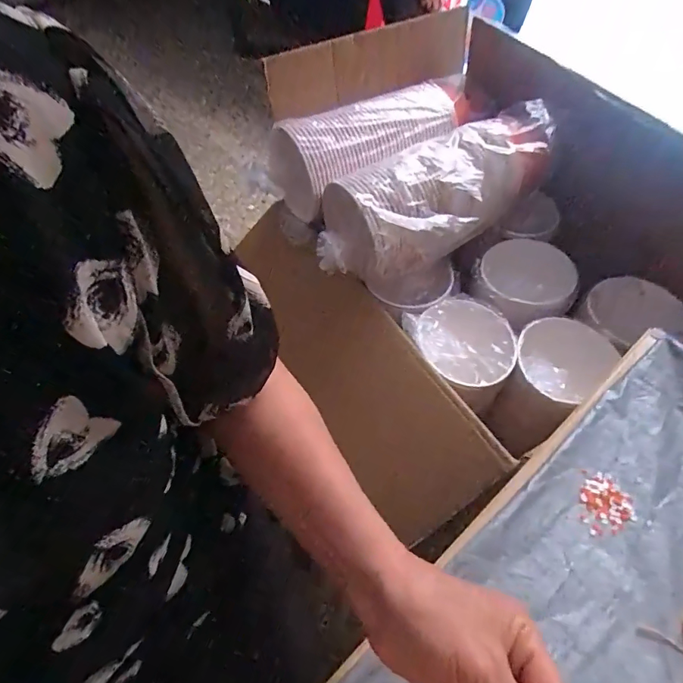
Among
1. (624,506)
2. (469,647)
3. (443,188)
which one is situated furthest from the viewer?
(443,188)

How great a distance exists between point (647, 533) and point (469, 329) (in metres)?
0.426

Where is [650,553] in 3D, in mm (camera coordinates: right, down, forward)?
(256, 175, 372)

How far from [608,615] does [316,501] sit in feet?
0.822

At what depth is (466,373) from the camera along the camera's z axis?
72.0cm

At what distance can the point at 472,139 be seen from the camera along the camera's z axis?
29.70 inches

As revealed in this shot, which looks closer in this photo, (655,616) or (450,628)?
(450,628)

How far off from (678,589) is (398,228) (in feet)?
1.683

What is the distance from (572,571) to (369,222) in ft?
1.625

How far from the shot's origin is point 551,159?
31.11 inches

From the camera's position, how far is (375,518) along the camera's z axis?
1.016 feet

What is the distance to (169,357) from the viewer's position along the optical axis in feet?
0.904

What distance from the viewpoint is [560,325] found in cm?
77.0

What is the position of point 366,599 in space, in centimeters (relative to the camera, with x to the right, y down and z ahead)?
(1.6, 16.3, 28.5)

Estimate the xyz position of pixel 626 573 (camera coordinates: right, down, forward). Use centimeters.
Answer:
(23.2, 18.9, 36.5)

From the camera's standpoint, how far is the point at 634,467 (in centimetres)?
41.1

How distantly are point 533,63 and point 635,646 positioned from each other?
895mm

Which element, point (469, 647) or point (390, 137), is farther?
point (390, 137)

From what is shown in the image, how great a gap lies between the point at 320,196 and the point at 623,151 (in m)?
0.526

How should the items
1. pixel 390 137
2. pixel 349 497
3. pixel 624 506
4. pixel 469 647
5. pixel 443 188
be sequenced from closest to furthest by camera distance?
pixel 469 647 < pixel 349 497 < pixel 624 506 < pixel 443 188 < pixel 390 137

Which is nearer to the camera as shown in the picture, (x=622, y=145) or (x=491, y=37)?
(x=622, y=145)

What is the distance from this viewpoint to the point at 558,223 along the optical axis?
0.897 meters

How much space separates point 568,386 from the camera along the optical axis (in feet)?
2.346
